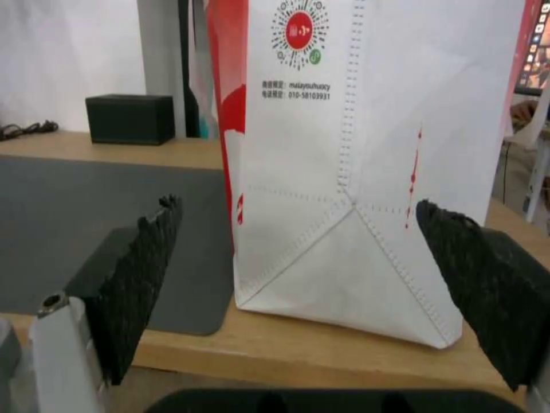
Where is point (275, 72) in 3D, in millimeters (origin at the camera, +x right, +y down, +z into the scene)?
(1, -79, 220)

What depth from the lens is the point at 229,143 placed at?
257 mm

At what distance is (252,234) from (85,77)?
0.90 metres

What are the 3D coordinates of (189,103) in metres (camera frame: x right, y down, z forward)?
(-0.301, -0.277, 0.998)

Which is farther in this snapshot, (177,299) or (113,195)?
(113,195)

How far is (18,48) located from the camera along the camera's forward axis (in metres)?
0.87

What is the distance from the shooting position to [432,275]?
8.83 inches

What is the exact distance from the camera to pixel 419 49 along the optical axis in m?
0.19

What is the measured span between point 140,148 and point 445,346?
0.76 metres

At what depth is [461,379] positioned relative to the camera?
228 millimetres

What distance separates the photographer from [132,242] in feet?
0.29

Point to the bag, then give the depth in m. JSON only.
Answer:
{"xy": [355, 143], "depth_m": 0.214}

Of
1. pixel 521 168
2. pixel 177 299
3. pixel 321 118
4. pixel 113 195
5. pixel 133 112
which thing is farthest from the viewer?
pixel 521 168

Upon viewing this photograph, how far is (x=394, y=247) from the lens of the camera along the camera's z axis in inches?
8.82

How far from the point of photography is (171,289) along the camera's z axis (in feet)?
0.99

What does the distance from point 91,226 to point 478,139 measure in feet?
1.58

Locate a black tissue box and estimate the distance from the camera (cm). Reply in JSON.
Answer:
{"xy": [130, 117], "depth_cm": 76.3}

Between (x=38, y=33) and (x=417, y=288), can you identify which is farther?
(x=38, y=33)

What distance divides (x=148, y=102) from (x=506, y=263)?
0.81 metres
